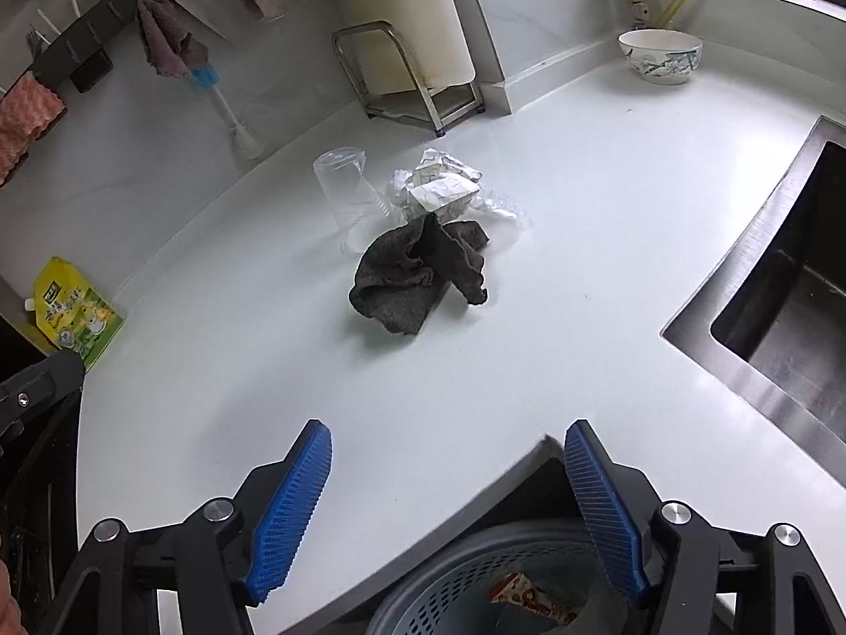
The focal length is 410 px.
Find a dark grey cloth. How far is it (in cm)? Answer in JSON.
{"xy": [418, 270], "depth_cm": 30.0}
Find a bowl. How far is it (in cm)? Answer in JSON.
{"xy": [660, 56], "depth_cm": 37.6}
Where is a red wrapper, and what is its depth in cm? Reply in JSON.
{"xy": [529, 599], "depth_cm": 35.1}
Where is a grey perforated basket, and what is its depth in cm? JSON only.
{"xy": [432, 633], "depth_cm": 30.0}
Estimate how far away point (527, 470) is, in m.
0.239
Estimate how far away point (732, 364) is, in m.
0.208
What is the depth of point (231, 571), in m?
0.061
